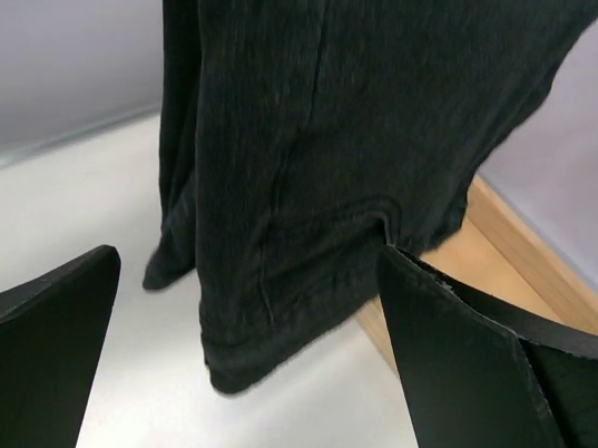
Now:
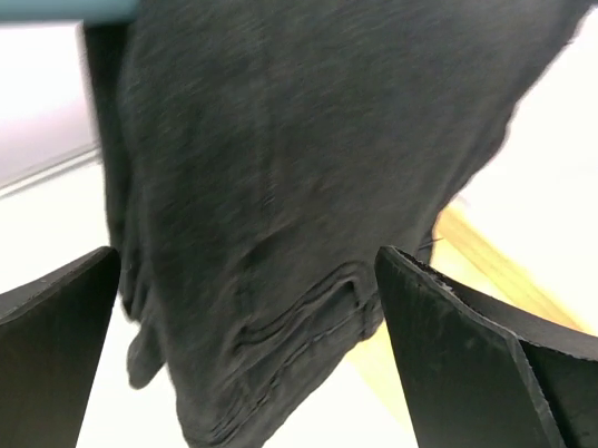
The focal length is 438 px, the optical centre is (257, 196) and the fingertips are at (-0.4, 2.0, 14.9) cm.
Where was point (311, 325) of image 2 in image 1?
[335, 260]
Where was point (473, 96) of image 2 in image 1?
[523, 28]
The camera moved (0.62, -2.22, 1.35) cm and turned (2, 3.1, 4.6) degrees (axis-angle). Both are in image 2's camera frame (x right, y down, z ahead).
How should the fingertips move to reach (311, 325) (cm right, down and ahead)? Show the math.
Same point in image 1: (335, 260)
Lens distortion: small
Without the rotation = (335, 260) rotated by (-2, -3.1, -4.6) degrees = (317, 270)
Disparity in y = 270 - 325 = -55 px
Pixels from centre = 270 - 196 = 74 px
Depth = (focal length * move down - pixels from centre * move ahead) / disparity = (438 * (-2.22) - 74 * 1.35) / (-55) = (-972.36 - 99.9) / (-55) = -1072.26 / (-55) = 19.5 cm
Right of the camera = (x - centre x) * depth / focal length = (311 - 257) * 19.5 / 438 = 2.4 cm
Down from the camera = (y - centre y) * depth / focal length = (325 - 196) * 19.5 / 438 = 5.7 cm
Offset = (right, down, depth) - fingertips = (2.4, 5.7, 19.5) - (-0.4, 2.0, 14.9) = (2.8, 3.7, 4.6) cm
Is that point where the fingertips would close? no
